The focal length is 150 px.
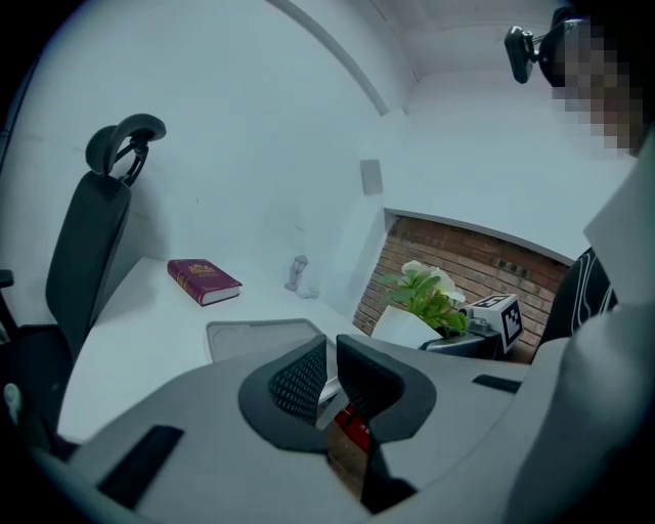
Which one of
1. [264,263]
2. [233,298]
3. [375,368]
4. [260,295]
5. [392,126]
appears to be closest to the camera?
[375,368]

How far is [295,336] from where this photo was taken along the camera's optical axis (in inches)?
15.44

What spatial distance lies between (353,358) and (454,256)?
3.094 feet

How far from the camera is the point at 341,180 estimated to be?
2.713ft

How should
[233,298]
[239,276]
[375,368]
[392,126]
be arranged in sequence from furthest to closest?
1. [392,126]
2. [239,276]
3. [233,298]
4. [375,368]

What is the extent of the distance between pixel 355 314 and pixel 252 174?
1.04m

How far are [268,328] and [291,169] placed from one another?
64.4cm

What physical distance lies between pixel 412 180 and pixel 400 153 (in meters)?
0.27

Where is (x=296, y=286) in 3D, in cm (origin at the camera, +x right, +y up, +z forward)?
(-16.2, -12.6, 77.4)

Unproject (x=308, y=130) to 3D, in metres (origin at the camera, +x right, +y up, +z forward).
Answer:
(-0.092, 0.621, 0.597)

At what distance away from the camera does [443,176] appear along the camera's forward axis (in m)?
0.69

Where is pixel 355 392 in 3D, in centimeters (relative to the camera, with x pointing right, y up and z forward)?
(1.8, -8.6, 8.2)

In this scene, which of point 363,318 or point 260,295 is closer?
point 260,295

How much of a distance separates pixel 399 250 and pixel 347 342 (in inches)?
38.74

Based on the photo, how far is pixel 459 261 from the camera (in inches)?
27.56

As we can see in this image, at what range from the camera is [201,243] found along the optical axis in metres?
0.49

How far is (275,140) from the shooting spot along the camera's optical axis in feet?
1.75

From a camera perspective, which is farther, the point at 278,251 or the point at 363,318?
the point at 363,318

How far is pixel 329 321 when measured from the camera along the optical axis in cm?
59.8

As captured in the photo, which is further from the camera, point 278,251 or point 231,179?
point 278,251

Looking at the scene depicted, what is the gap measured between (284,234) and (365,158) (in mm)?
682

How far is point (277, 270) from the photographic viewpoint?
754 mm

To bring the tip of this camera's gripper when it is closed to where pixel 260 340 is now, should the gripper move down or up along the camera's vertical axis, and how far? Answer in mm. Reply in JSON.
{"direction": "down", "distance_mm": 129}

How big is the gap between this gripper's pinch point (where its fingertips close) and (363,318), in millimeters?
1000

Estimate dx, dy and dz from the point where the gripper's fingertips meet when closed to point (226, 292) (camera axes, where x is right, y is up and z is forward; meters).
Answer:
(-0.318, -0.041, 0.309)

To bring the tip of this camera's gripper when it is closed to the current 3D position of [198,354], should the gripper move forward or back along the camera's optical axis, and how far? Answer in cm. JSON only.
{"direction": "forward", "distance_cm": 10.0}

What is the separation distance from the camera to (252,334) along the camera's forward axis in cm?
32.1
